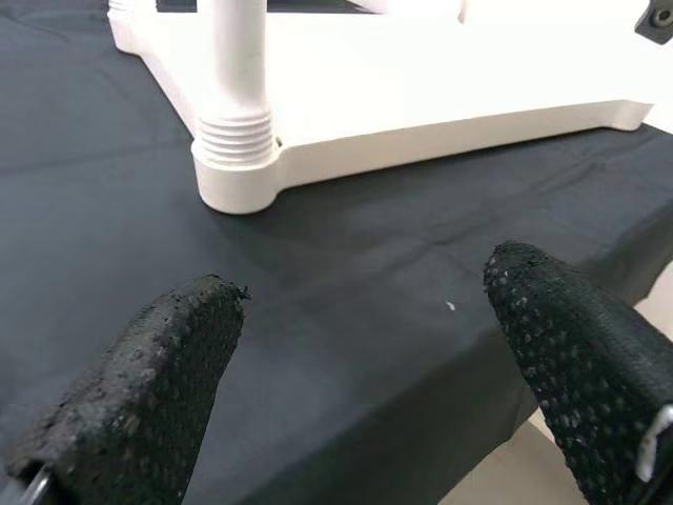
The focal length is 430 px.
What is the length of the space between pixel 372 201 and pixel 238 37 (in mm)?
142

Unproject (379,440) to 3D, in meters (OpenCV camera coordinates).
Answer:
(0.017, 0.086, 0.195)

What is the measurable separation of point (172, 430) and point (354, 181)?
28.1cm

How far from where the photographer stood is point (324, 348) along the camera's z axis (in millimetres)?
214

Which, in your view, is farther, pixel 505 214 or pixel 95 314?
pixel 505 214

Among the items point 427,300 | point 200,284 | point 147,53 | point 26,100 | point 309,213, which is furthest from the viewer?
point 147,53

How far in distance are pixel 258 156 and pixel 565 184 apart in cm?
27.5

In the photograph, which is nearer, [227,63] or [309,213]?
[227,63]

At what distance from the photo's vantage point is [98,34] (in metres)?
0.49

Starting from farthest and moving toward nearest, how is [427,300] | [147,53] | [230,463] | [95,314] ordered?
1. [147,53]
2. [427,300]
3. [95,314]
4. [230,463]

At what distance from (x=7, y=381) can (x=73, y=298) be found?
0.05 m

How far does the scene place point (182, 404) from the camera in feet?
0.23

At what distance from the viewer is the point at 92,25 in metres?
0.51

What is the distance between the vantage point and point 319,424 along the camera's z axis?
0.18 m

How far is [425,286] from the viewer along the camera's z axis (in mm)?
255

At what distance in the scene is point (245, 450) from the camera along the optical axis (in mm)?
171

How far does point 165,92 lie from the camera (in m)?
0.40

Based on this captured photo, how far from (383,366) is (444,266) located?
0.09 meters

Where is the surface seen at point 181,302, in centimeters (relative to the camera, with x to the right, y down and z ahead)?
(-3.0, 0.9, 7.9)

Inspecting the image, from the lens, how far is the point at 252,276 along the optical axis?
9.58 inches

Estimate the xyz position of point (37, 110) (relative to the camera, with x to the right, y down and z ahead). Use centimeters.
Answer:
(-24.9, -11.6, 34.6)

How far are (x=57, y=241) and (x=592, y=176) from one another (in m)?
0.43
